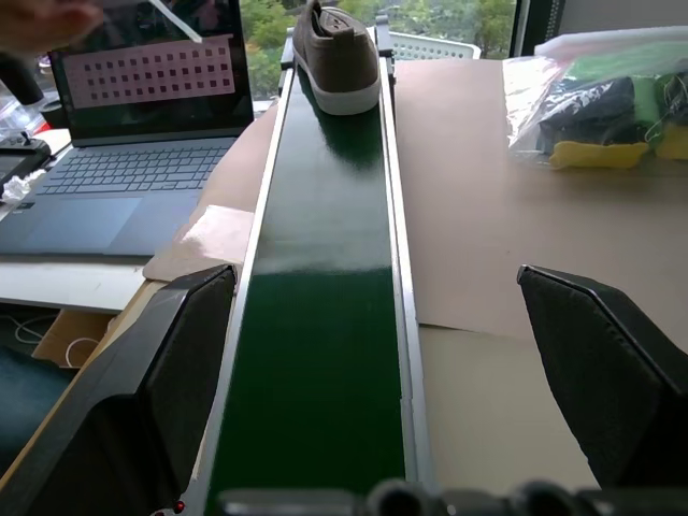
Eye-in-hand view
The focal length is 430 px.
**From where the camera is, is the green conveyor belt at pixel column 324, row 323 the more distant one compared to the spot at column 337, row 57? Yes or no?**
No.

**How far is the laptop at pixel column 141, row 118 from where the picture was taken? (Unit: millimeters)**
635mm.

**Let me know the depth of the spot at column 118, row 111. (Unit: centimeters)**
63.7cm.

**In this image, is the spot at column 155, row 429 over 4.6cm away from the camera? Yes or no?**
Yes.

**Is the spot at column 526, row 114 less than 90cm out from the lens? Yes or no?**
Yes.

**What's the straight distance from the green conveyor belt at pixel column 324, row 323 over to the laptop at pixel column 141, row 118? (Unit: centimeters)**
57.5cm.

